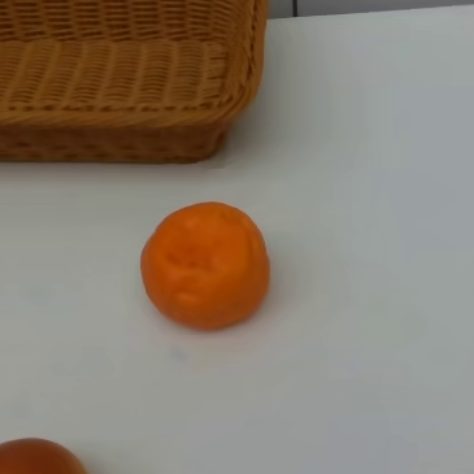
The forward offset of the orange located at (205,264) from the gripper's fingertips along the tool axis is 284 mm.
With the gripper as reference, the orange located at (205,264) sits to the left.
